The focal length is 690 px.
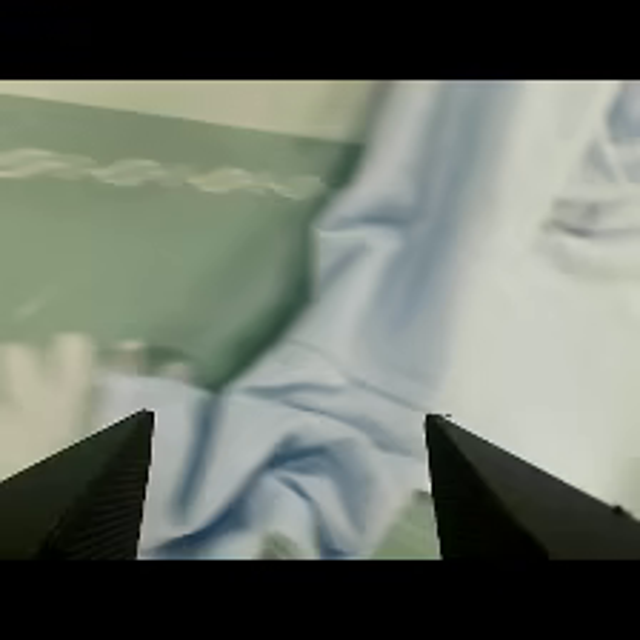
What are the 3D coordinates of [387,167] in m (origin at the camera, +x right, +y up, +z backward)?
(0.037, 0.068, -0.286)

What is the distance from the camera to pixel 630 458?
49.2 cm

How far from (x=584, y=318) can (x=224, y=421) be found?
0.24m

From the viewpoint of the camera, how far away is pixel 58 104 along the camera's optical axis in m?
0.20

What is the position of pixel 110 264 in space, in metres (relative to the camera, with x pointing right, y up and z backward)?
(-0.062, 0.022, -0.226)

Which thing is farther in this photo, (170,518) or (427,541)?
(427,541)

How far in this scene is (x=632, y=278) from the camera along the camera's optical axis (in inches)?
16.91

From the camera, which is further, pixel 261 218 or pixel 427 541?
pixel 427 541

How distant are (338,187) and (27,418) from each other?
144 millimetres

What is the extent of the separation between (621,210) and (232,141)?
0.27 m

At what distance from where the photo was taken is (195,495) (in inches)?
10.71

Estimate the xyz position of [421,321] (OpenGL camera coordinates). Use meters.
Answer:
(0.058, 0.005, -0.324)

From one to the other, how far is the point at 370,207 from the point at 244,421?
0.337ft

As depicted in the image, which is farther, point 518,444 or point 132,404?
point 518,444

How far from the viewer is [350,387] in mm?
307

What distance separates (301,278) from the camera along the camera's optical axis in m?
0.28

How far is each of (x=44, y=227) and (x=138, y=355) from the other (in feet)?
0.18

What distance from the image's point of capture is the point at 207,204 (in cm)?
24.1

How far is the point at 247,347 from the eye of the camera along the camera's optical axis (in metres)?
0.27

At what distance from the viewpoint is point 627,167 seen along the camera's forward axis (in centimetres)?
39.4

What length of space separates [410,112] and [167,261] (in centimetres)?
12.3
